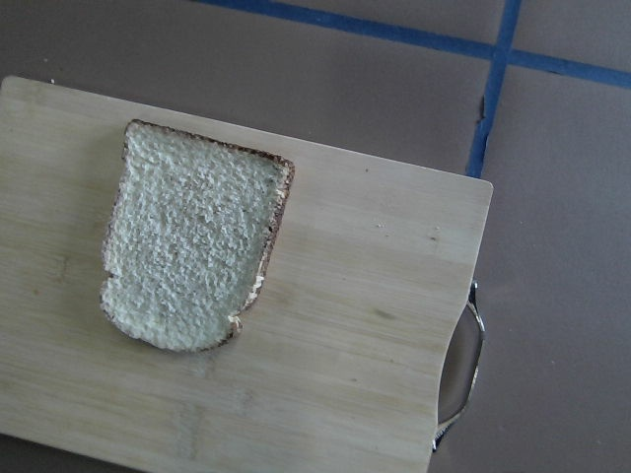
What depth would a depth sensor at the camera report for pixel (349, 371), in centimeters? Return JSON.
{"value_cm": 29.9}
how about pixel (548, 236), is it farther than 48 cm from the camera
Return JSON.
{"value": false}
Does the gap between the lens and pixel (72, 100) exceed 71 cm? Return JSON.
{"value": false}
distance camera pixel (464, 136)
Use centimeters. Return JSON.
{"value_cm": 30.7}
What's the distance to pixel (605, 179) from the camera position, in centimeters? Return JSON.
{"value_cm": 30.4}
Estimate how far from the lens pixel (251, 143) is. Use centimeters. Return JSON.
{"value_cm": 30.7}
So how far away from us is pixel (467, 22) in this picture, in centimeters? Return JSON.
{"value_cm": 30.6}
